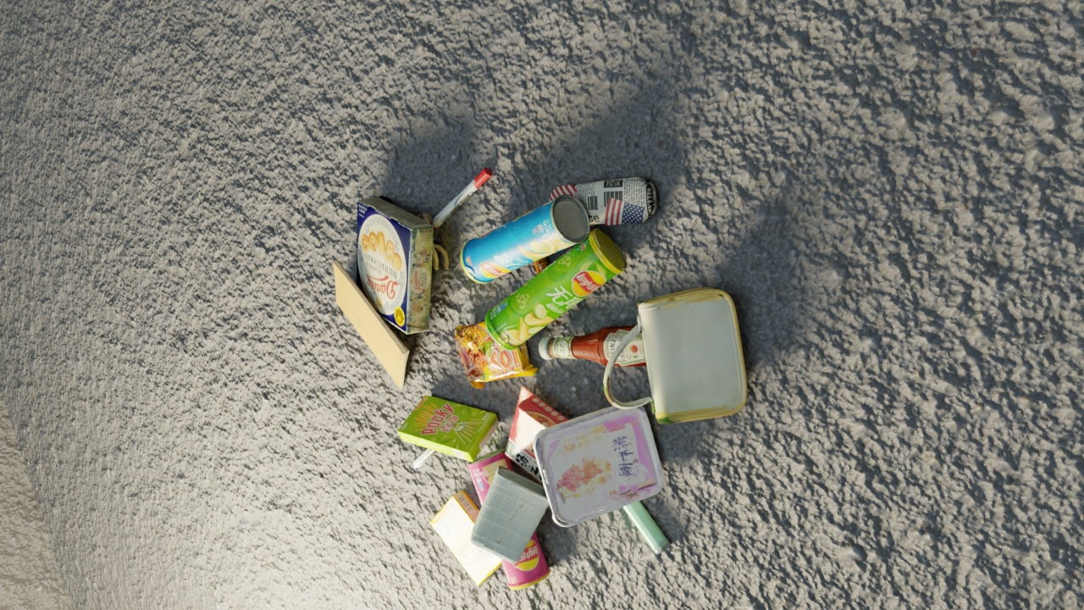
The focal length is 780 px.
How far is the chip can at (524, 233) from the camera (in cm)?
111.1
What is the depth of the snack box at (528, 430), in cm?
118.9
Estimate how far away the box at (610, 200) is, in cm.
108.0
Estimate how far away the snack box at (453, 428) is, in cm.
128.4
